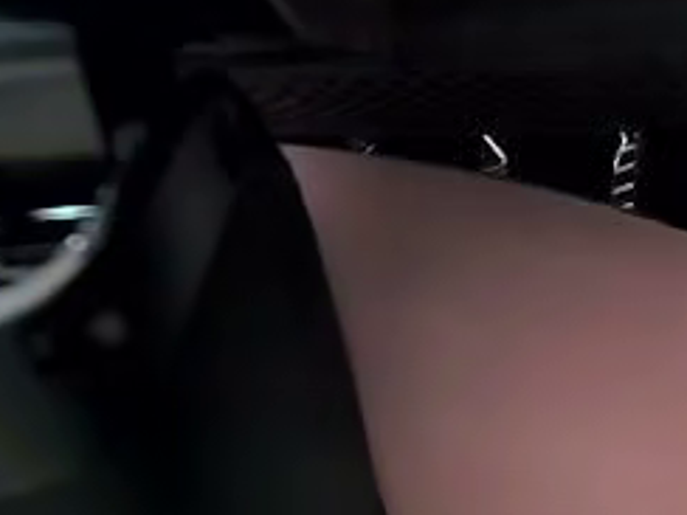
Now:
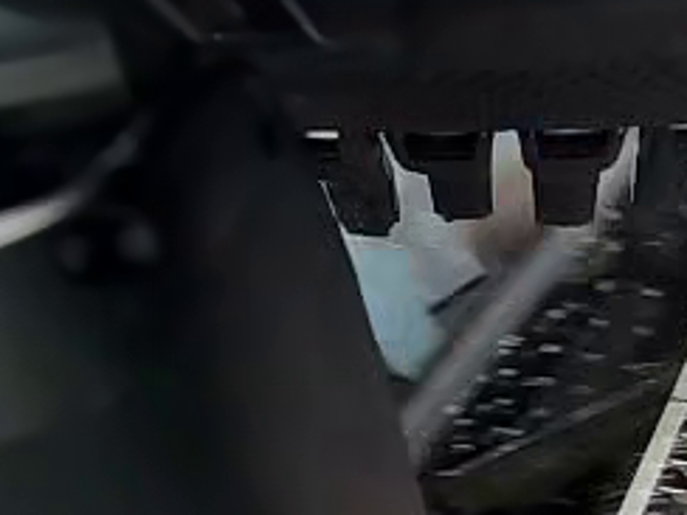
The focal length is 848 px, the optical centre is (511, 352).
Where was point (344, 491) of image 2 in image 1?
on the gripper
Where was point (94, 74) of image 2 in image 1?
on the gripper
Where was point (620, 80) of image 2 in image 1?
on the gripper
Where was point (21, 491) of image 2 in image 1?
on the gripper
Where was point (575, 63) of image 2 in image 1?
on the gripper
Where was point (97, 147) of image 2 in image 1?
on the gripper
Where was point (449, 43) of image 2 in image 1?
on the gripper
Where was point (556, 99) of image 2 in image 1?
on the gripper
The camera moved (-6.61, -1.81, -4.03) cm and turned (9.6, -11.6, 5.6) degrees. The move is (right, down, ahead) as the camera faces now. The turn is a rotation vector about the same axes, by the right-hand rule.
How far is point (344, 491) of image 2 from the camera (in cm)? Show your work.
Same point in image 1: it moves with the camera, so can't triangulate
Estimated depth ≈ 6.3 cm
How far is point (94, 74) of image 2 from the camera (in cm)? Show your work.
Same point in image 1: it moves with the camera, so can't triangulate
Estimated depth ≈ 5.2 cm
